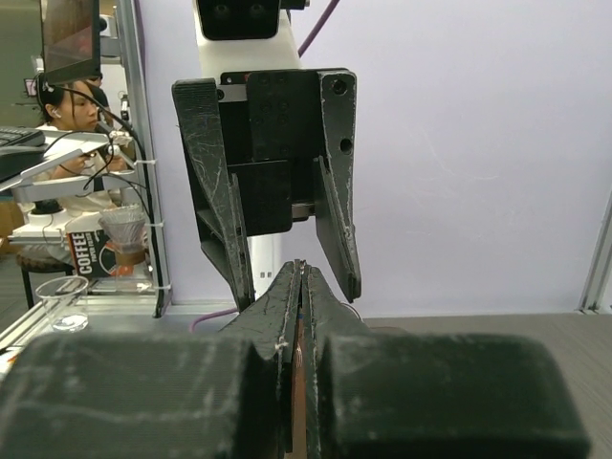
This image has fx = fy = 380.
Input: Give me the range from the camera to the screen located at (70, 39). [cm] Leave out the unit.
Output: 70.1
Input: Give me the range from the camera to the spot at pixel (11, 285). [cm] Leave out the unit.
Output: 255.7
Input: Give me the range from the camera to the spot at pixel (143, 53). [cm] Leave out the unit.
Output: 69.2
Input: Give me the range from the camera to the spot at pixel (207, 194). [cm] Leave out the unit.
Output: 18.6
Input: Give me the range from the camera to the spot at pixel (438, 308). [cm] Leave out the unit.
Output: 88.8
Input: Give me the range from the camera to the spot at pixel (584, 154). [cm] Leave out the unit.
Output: 78.1
